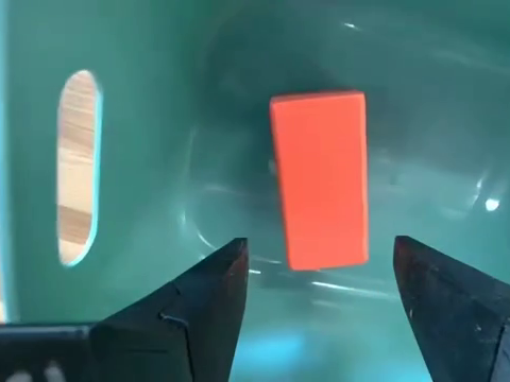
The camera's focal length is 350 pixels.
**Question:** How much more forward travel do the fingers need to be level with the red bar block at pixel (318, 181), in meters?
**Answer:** 0.014 meters.

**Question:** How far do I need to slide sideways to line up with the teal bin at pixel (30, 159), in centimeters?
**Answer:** 6.1 centimeters to the left.

